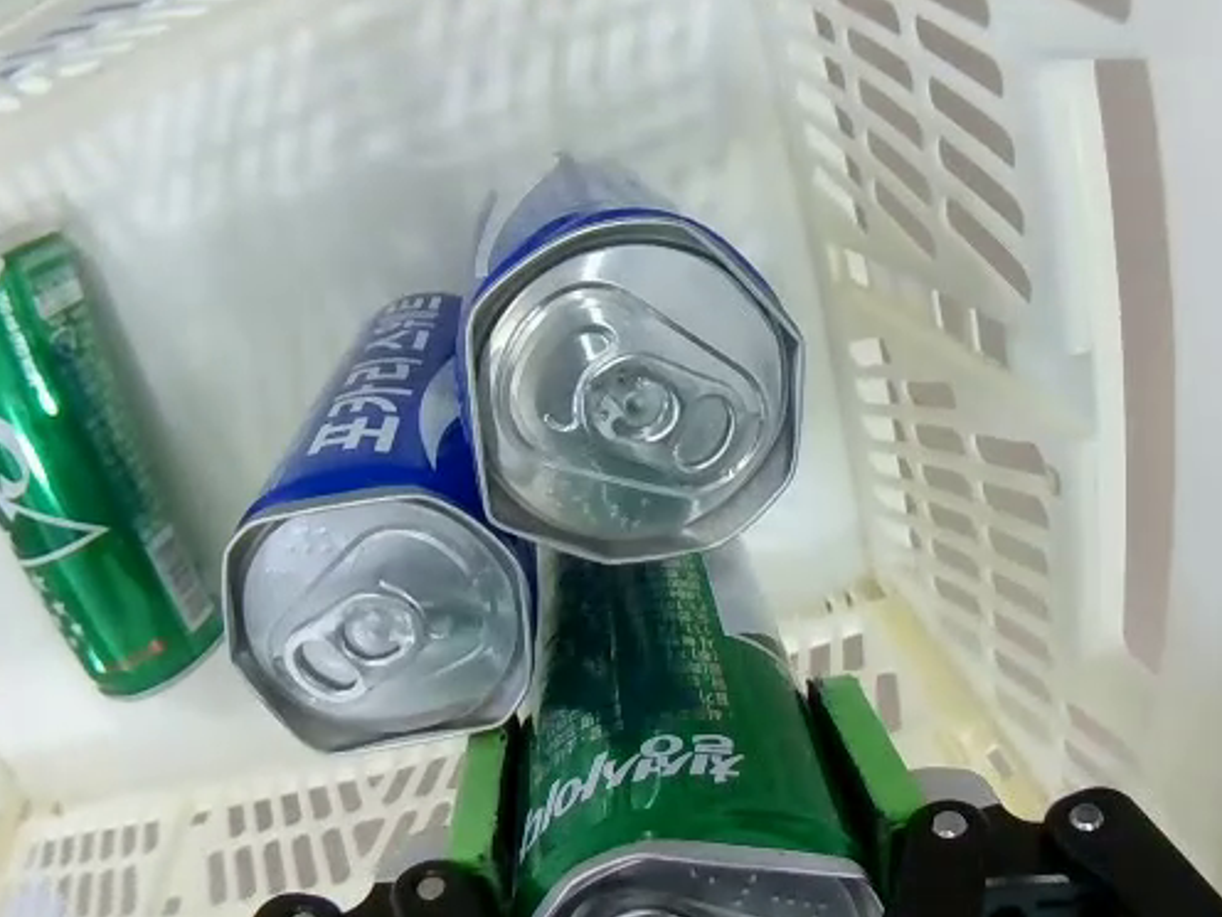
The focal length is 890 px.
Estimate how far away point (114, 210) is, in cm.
21.0
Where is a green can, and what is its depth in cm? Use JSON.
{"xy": [693, 891], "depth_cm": 9.3}
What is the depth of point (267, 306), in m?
0.230
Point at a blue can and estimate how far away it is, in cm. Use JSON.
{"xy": [375, 600], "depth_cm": 12.8}
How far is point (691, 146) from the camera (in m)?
0.231
